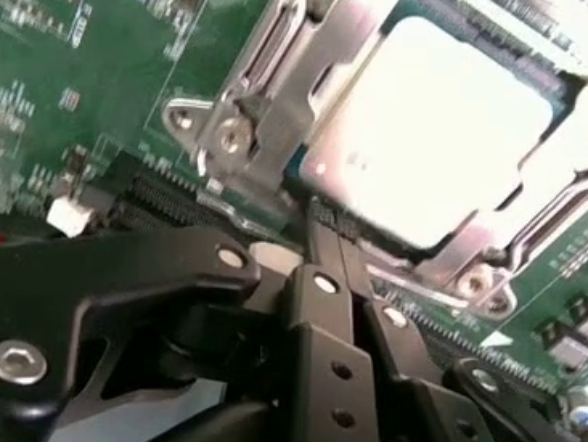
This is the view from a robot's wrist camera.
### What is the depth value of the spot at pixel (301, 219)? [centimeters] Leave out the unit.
15.2

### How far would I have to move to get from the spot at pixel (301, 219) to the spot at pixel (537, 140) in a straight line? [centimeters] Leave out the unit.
5.4

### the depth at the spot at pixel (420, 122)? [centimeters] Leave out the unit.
13.7

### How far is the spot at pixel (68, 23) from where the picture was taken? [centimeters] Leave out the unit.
14.4

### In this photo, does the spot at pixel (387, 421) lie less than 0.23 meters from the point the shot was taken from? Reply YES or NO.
YES.

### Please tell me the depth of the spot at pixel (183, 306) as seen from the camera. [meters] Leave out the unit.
0.105

